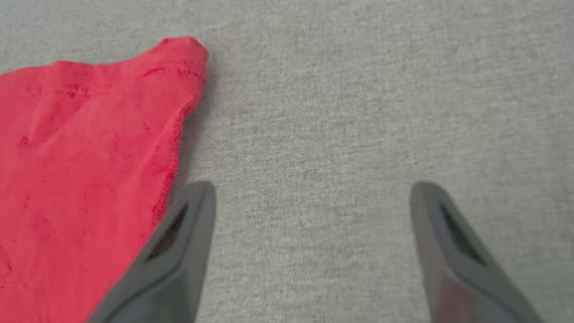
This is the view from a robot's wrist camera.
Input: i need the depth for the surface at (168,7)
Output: 9.9 inches or so.
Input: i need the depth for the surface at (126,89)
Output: 8.9 inches or so.
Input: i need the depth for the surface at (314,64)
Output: 8.2 inches or so.
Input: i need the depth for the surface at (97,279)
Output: 7.6 inches or so.
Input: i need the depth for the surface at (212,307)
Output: 7.0 inches or so.
